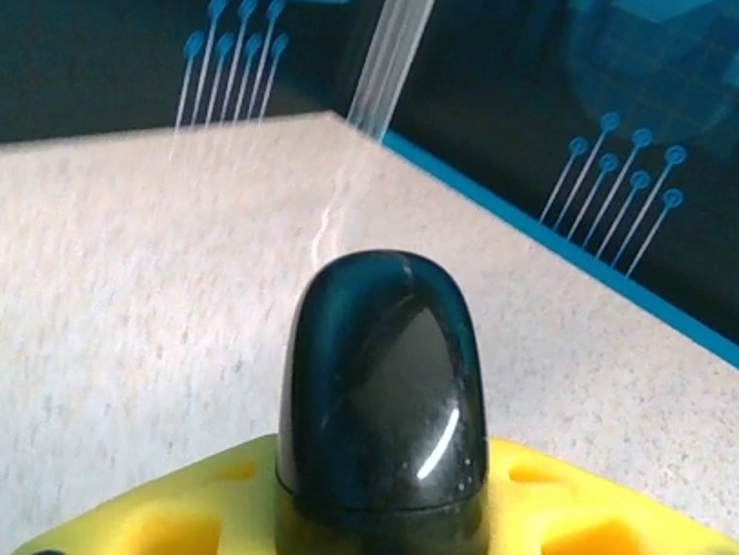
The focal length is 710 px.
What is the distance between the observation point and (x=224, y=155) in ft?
2.17

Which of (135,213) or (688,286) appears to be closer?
(135,213)

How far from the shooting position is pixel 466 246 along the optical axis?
2.170 feet

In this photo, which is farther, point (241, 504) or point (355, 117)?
point (355, 117)

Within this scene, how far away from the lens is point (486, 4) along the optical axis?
758 mm

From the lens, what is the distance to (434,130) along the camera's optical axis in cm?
84.5

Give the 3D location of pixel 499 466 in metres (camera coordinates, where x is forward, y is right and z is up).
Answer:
(0.079, 0.014, -0.021)

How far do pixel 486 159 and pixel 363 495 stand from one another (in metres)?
0.78

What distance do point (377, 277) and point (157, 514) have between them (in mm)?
32

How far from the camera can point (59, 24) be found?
0.52 m

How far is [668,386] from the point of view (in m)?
0.57

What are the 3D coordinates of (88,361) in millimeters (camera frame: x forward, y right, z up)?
(395, -155, -46)

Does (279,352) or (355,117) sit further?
(355,117)

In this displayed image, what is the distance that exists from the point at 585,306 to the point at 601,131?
0.651 feet

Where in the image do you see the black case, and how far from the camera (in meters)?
[383, 386], 0.066 meters

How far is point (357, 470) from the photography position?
0.06 m

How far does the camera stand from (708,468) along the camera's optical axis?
498 millimetres

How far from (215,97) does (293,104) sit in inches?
4.56
